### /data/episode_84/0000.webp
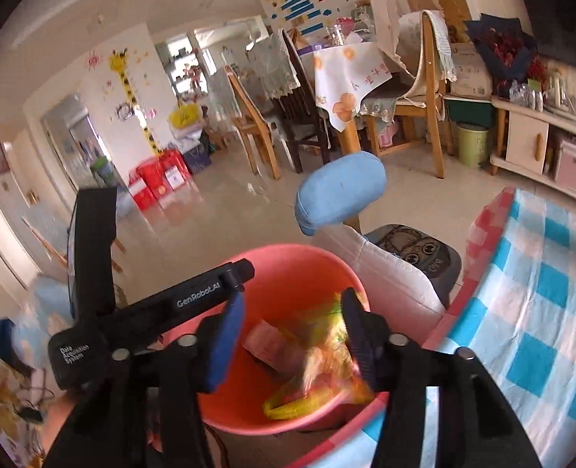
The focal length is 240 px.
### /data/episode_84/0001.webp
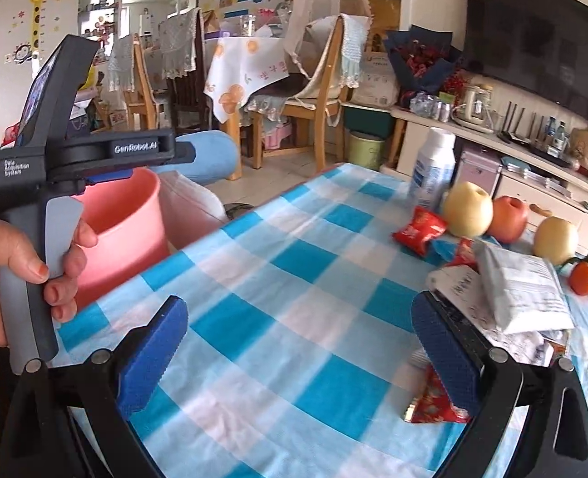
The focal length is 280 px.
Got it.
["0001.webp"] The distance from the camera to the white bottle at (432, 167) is 0.343 meters.
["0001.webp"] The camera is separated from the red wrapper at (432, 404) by 0.161 meters.
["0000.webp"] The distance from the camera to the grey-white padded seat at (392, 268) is 0.248 meters.
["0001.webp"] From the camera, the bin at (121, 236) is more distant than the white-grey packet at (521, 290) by 0.083 meters.
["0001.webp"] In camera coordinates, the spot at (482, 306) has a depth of 0.189 meters.
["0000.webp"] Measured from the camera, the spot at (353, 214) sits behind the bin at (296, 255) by 0.256 meters.
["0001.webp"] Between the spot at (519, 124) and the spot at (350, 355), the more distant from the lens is the spot at (519, 124).
